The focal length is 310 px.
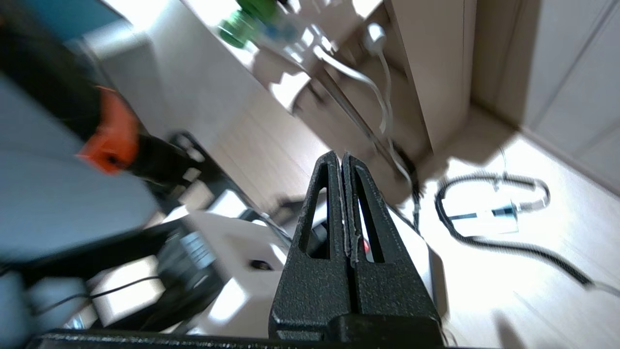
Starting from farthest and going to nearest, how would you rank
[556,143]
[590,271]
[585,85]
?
1. [590,271]
2. [556,143]
3. [585,85]

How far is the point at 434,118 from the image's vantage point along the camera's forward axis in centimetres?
52.3

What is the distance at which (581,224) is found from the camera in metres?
0.856

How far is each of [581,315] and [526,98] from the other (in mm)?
686

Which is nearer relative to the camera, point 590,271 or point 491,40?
point 491,40

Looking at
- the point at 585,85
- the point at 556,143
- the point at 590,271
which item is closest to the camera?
the point at 585,85

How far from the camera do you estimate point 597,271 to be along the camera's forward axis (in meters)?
0.820

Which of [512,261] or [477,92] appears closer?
[477,92]

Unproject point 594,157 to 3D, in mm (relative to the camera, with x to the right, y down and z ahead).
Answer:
(433, -26, 481)

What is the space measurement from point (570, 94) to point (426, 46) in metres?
0.212

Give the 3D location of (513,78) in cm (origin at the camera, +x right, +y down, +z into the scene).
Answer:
(31.4, -15.1, 48.9)

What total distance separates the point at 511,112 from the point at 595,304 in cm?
61.6

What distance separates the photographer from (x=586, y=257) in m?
0.835

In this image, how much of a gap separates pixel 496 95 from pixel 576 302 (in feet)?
2.136

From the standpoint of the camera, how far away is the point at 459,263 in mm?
958

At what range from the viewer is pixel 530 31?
1.265 ft

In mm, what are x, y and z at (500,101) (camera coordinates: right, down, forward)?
(344, -135, 574)

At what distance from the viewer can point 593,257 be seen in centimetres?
83.2

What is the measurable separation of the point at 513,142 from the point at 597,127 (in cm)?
25.8

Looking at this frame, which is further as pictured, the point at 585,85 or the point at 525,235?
the point at 525,235

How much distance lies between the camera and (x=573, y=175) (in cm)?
58.3

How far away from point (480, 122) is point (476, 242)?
15.75 inches

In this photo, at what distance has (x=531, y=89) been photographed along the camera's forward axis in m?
0.476
